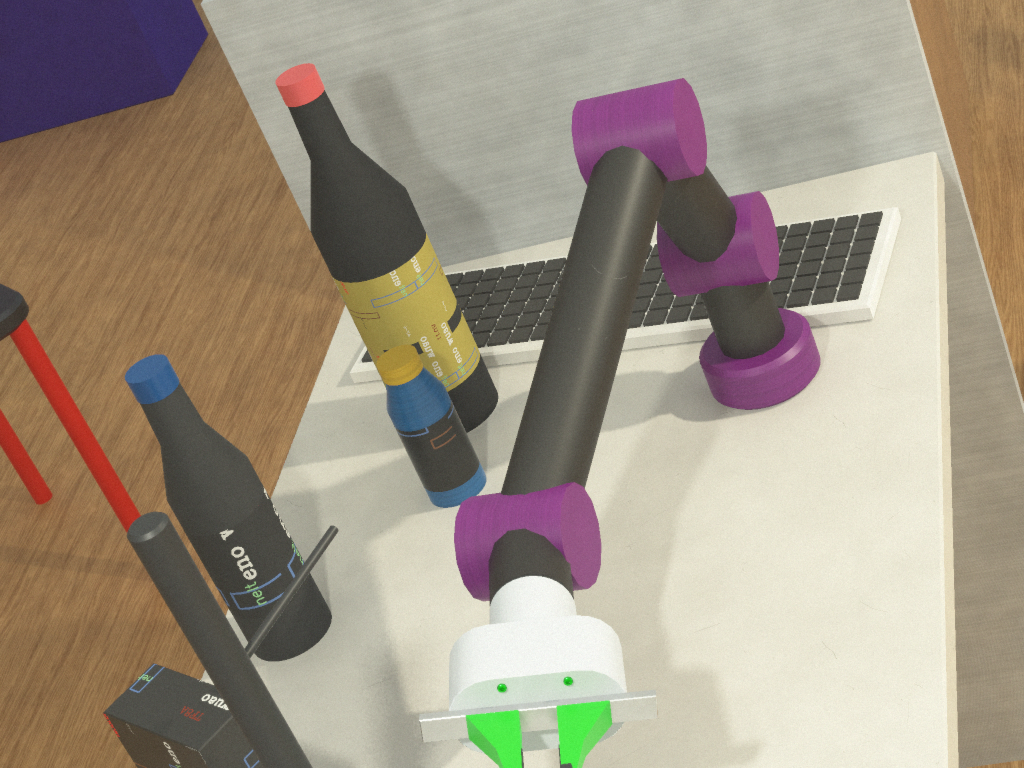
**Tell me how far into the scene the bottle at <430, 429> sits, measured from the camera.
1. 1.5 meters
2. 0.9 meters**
1

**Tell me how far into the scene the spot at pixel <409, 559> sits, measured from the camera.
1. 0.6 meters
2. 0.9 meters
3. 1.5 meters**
3

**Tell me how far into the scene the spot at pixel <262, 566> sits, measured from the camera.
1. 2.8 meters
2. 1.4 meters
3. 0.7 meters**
2

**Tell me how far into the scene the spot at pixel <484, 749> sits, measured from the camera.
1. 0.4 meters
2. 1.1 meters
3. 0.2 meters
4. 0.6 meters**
2

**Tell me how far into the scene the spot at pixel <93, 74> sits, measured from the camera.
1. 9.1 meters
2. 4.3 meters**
2

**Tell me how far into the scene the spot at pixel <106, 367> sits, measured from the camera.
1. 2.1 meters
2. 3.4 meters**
2

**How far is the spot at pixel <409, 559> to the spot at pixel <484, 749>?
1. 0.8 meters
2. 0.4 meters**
2

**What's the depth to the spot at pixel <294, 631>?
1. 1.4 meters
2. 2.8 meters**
1

